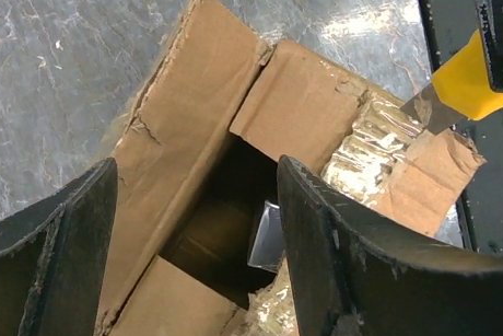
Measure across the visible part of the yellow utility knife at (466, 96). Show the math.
True span ≈ 2.2 cm
Edges: (438, 68), (486, 116)
Apparent span = √((486 − 438)² + (116 − 68)²) = 68 px
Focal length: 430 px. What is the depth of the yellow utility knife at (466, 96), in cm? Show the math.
Depth = focal length × true span / apparent span = 430 × 2.2 / 68 = 13.9 cm
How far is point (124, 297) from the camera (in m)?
0.202
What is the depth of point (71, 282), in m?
0.100
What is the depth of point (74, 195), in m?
0.109
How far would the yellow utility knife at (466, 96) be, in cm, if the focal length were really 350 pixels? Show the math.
Depth = focal length × true span / apparent span = 350 × 2.2 / 68 = 11.3 cm
